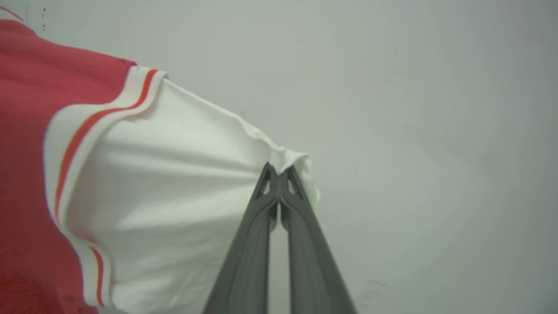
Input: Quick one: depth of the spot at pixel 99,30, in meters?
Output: 0.358 m
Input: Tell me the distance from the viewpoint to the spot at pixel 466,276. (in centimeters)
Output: 44.6 cm
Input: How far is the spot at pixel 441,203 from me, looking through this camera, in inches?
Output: 15.9 in
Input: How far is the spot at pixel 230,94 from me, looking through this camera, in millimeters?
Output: 352 mm
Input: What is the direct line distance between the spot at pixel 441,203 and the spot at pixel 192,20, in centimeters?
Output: 56.9 cm
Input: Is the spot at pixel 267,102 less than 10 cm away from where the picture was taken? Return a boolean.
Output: False
